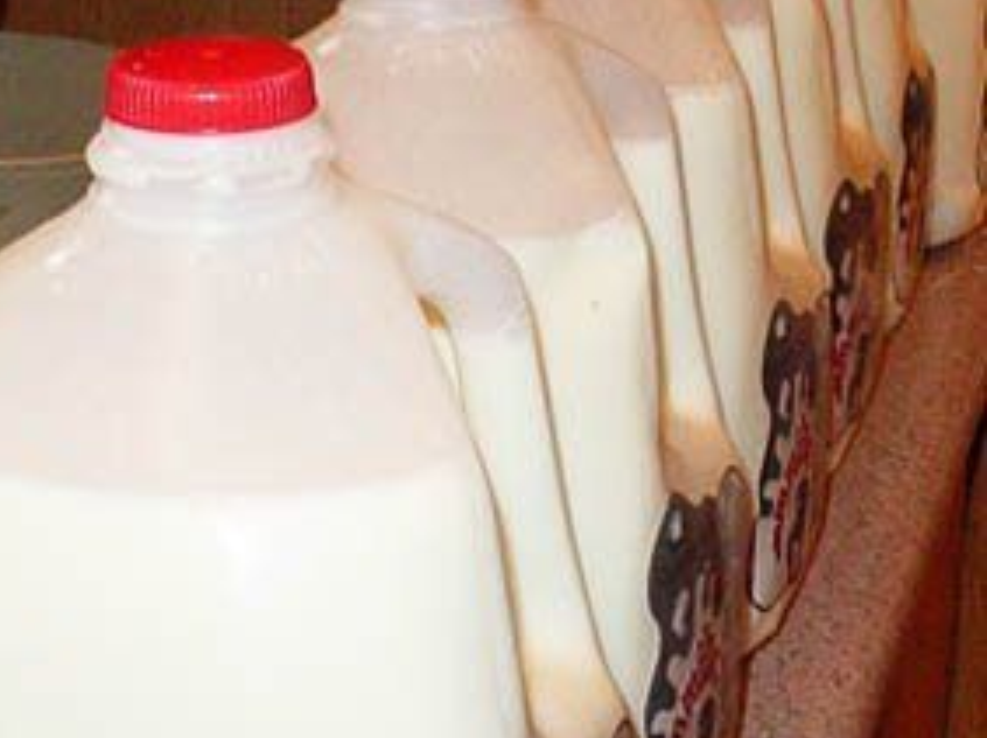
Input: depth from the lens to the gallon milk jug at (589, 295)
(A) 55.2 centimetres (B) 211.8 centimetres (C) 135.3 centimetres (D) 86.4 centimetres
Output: (D) 86.4 centimetres
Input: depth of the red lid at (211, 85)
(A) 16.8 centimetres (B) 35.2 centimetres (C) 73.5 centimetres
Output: (C) 73.5 centimetres
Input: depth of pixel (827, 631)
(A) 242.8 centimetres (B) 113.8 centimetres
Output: (B) 113.8 centimetres
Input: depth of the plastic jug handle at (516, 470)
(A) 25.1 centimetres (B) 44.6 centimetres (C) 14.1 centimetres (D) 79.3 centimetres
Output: (D) 79.3 centimetres
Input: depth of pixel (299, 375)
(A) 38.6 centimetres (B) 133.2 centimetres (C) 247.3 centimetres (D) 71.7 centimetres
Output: (D) 71.7 centimetres
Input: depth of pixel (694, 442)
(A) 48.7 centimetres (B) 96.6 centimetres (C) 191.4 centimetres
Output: (B) 96.6 centimetres
